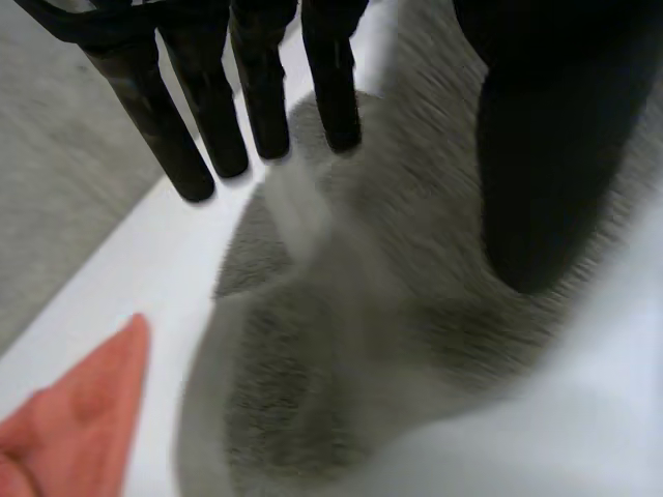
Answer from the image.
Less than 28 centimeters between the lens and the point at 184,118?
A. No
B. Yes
A. No
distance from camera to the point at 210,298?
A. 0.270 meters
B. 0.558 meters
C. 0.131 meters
A. 0.270 meters
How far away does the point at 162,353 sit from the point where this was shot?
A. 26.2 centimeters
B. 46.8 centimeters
A. 26.2 centimeters
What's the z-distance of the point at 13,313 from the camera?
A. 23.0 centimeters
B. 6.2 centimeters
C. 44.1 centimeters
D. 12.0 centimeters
C. 44.1 centimeters
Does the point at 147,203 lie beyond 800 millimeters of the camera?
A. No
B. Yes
A. No
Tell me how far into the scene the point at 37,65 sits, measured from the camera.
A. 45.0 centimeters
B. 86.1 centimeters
A. 45.0 centimeters
